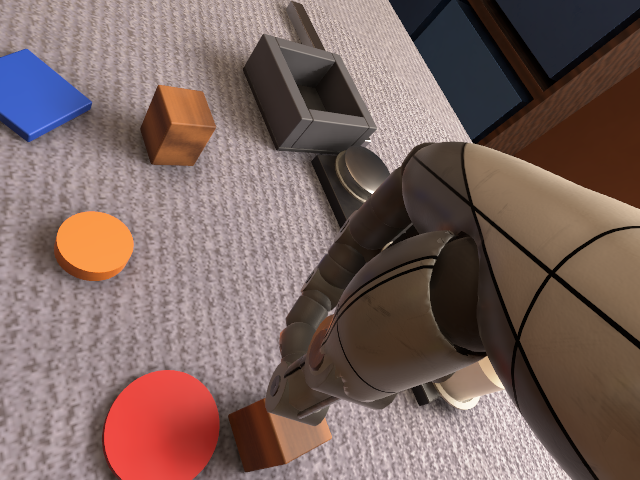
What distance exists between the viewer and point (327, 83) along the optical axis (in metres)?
0.685

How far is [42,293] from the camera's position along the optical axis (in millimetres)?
342

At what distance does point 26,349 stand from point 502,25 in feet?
6.562

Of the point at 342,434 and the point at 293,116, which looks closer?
the point at 342,434

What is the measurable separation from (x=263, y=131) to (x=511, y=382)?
0.564 metres

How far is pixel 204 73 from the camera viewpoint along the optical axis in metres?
0.581

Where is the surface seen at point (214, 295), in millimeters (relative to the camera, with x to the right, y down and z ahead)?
(-107, 56, 428)

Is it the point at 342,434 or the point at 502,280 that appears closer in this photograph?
the point at 502,280

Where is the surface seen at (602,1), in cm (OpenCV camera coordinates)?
(97.1, -82.0, 145.7)

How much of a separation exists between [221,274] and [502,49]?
1.720 metres

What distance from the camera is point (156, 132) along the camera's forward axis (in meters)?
0.439

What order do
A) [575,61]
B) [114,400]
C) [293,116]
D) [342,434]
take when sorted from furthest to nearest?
[575,61]
[293,116]
[342,434]
[114,400]

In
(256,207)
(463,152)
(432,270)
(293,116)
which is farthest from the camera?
(293,116)

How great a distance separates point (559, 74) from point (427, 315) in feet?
6.119

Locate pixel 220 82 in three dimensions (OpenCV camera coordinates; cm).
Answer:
(-13.9, -22.0, 59.1)

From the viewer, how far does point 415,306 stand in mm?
87

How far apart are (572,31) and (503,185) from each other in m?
1.843

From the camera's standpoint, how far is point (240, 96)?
1.971ft

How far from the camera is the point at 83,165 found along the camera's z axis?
16.35 inches

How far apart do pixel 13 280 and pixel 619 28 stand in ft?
6.089

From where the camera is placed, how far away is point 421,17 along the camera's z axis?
1.984m

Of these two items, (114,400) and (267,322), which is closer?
(114,400)

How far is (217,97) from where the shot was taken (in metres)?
0.573
